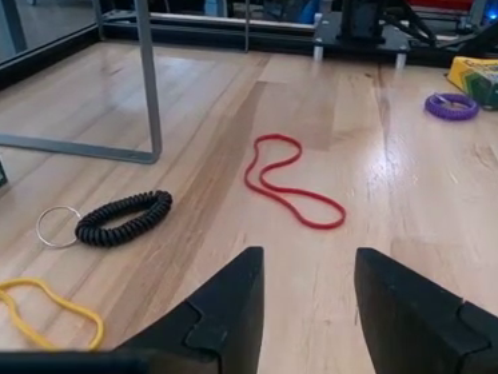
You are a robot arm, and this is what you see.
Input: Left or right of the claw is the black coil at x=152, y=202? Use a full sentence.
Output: Measured against the claw, the black coil at x=152, y=202 lies left.
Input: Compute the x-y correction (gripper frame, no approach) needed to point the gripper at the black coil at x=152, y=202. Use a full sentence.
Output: To center the black coil at x=152, y=202 on the tool axis, the gripper moves 88 millimeters to the left and 44 millimeters down.
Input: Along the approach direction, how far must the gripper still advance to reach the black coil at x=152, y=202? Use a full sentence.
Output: The black coil at x=152, y=202 lies ahead of the gripper tips, along the gripper axis, by 162 millimeters.
